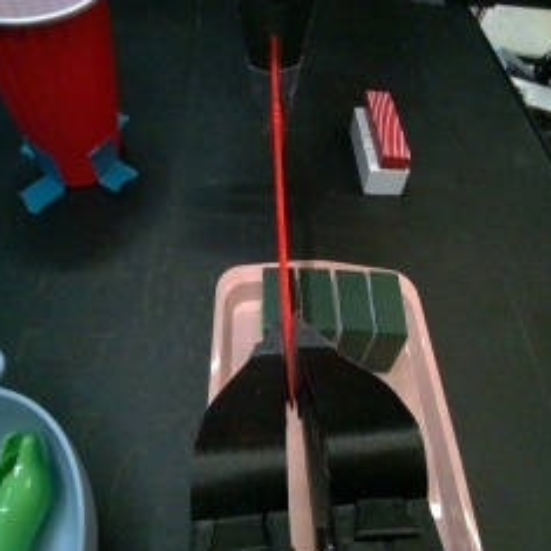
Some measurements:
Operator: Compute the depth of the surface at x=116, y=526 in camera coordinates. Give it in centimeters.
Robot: The surface at x=116, y=526 sits about 18.5 cm away.
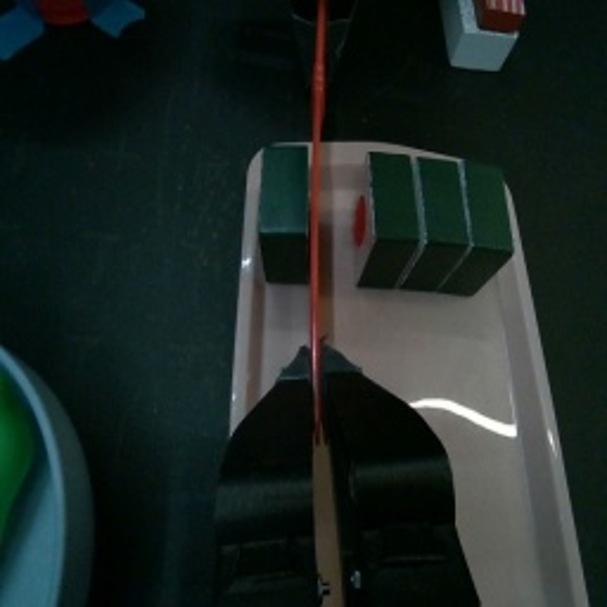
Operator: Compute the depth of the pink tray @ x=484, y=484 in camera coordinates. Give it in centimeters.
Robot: The pink tray @ x=484, y=484 sits about 16.3 cm away.
